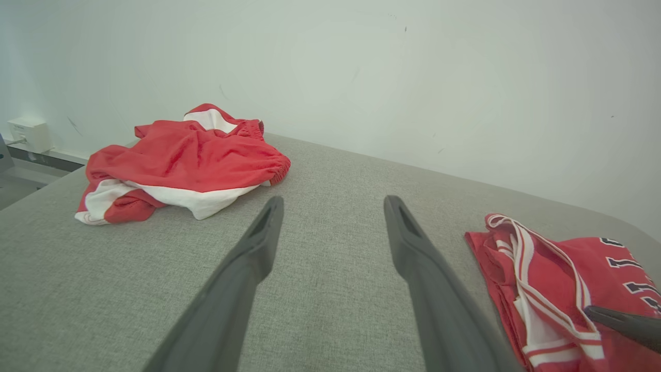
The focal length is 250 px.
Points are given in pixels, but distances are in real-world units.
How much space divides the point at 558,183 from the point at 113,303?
94.0 cm

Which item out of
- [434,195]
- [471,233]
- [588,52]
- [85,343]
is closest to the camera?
[85,343]

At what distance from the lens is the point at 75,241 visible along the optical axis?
0.21 m

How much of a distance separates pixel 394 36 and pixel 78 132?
3.016 feet

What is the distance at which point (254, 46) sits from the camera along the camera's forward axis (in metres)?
0.57

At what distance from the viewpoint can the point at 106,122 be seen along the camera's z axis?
26.77 inches

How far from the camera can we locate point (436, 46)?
54.4 cm

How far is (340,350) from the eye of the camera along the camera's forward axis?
0.18 m

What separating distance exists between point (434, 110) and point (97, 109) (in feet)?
2.99

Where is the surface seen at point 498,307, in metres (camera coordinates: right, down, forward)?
(0.154, 0.104, 0.227)

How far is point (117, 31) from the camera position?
568 millimetres

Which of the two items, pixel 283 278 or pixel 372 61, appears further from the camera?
pixel 372 61

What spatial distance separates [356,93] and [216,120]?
1.147ft

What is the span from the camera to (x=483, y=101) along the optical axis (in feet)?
1.94

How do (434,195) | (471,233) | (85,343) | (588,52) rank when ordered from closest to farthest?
(85,343) < (471,233) < (434,195) < (588,52)

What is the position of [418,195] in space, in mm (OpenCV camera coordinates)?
(127, -2, 370)

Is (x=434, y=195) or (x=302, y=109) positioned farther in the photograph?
(x=302, y=109)

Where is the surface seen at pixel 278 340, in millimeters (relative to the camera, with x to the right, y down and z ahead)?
(-39, 104, 177)

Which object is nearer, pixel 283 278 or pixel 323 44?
pixel 283 278

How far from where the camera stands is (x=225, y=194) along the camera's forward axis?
24.2cm

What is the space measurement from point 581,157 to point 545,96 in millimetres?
213

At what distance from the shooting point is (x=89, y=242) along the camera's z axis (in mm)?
207

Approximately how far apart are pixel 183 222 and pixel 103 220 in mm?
66
